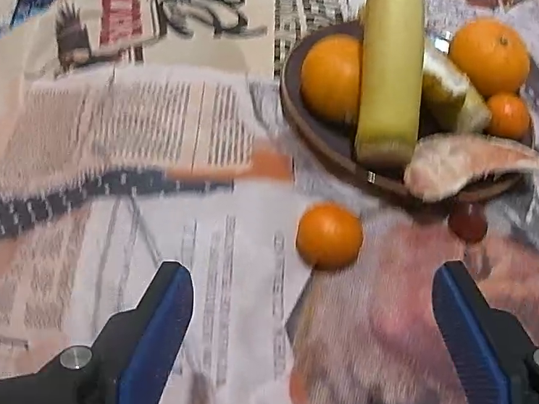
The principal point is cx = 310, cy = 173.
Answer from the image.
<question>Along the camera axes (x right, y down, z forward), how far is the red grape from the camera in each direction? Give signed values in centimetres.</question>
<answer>(9.1, 4.0, 25.1)</answer>
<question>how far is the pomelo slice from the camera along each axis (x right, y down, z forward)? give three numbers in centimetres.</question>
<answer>(9.7, 0.5, 26.2)</answer>
